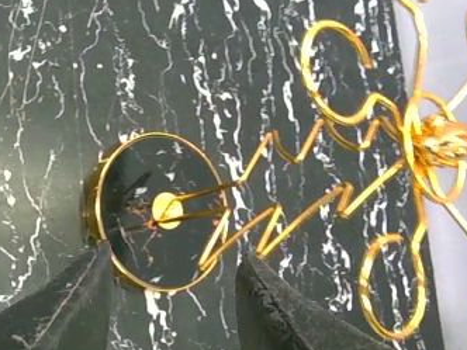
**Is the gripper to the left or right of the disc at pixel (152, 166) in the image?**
Right

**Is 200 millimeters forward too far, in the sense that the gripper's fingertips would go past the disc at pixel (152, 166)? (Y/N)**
N

